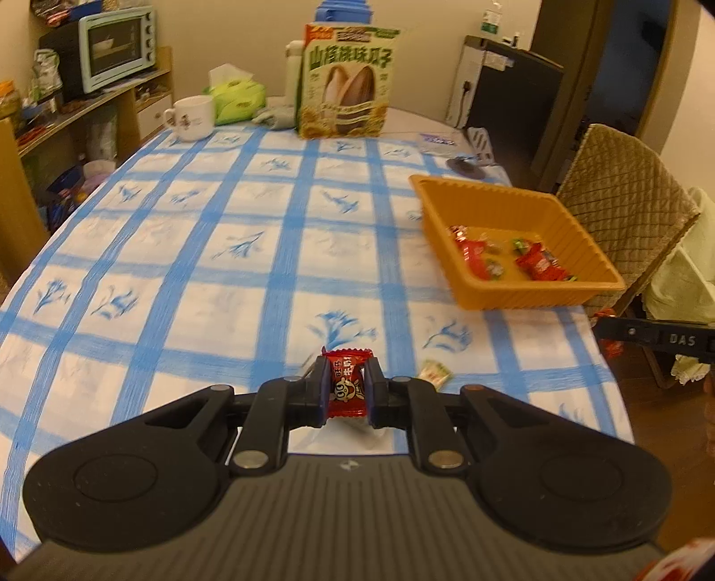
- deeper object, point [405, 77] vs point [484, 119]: point [405, 77]
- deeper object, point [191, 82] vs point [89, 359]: point [191, 82]
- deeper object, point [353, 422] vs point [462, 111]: point [462, 111]
